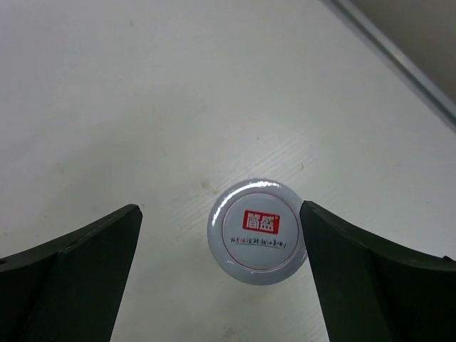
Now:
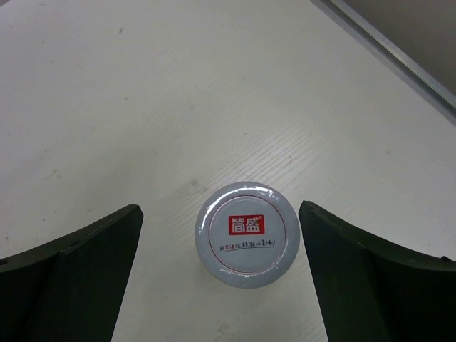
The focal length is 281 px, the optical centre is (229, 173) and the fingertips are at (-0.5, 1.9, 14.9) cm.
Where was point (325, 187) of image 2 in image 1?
[330, 189]
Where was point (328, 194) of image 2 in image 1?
[333, 197]
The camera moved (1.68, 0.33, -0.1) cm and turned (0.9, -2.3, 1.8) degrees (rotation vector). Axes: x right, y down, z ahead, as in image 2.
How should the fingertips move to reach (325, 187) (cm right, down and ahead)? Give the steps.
Match in image 1: (330, 189)
Lens distortion: small
Without the rotation = (330, 189) rotated by (-0.9, 2.3, -1.8) degrees = (344, 190)
Disparity in x = 344 - 325 = 19 px
Pixels from centre = 344 - 229 = 115 px
Depth = (focal length * move right - pixels from centre * move ahead) / disparity = (281 * 1.68 - 115 * (-0.1)) / 19 = (472.08 - (-11.5)) / 19 = 483.58 / 19 = 25.5 cm
Right of the camera = (x - centre x) * depth / focal length = (325 - 229) * 25.5 / 281 = 8.7 cm
Down from the camera = (y - centre y) * depth / focal length = (187 - 173) * 25.5 / 281 = 1.3 cm
From the fingertips = (right, down, depth) - fingertips = (8.7, 1.3, 25.5) - (-0.5, 1.9, 14.9) = (9.2, -0.6, 10.6) cm
Would the fingertips close on that exact spot? no
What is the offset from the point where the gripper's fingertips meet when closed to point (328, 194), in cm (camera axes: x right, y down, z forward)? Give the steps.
Match in image 1: (333, 197)
Lens distortion: small
Without the rotation = (333, 197) rotated by (-0.9, 2.3, -1.8) degrees = (347, 198)
Disparity in x = 347 - 328 = 19 px
Pixels from centre = 347 - 229 = 118 px
Depth = (focal length * move right - pixels from centre * move ahead) / disparity = (281 * 1.68 - 118 * (-0.1)) / 19 = (472.08 - (-11.8)) / 19 = 483.88 / 19 = 25.5 cm
Right of the camera = (x - centre x) * depth / focal length = (328 - 229) * 25.5 / 281 = 9.0 cm
Down from the camera = (y - centre y) * depth / focal length = (194 - 173) * 25.5 / 281 = 1.9 cm
From the fingertips = (right, down, depth) - fingertips = (9.0, 1.9, 25.5) - (-0.5, 1.9, 14.9) = (9.5, 0.0, 10.6) cm
Would the fingertips close on that exact spot? no
